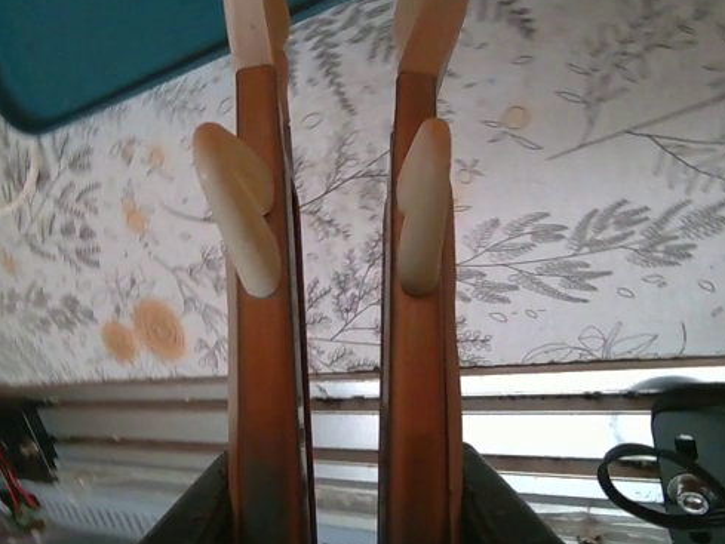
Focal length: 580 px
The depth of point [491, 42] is 19.9 cm.
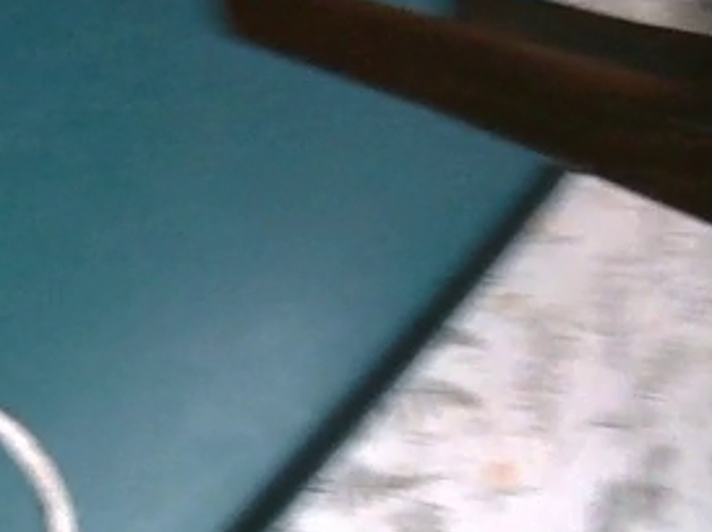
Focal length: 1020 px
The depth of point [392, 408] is 33.0 cm.
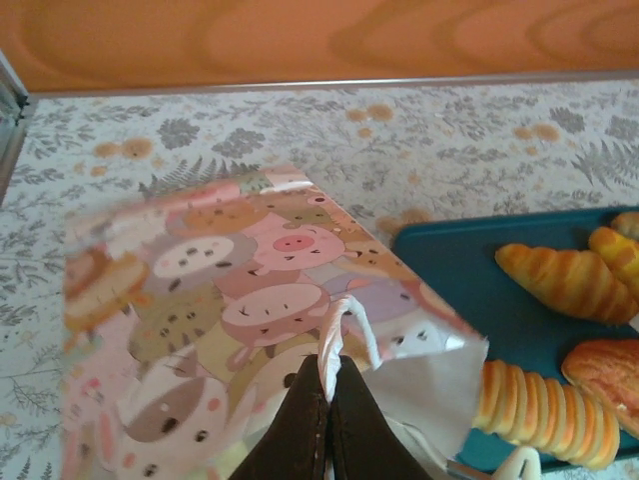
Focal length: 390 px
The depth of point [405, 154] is 55.5 cm.
